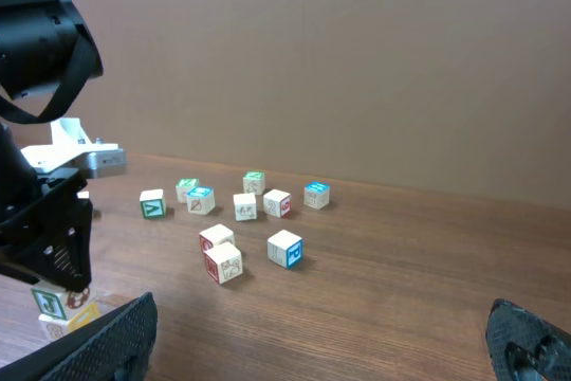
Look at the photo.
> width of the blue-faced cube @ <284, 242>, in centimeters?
approx. 4.5 cm
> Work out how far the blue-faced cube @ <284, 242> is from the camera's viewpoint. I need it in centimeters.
approx. 39.8 cm
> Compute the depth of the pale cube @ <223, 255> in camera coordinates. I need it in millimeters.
approx. 372 mm
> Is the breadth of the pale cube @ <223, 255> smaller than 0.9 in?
no
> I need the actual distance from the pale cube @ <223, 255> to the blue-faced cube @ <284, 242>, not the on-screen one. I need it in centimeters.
approx. 7.0 cm
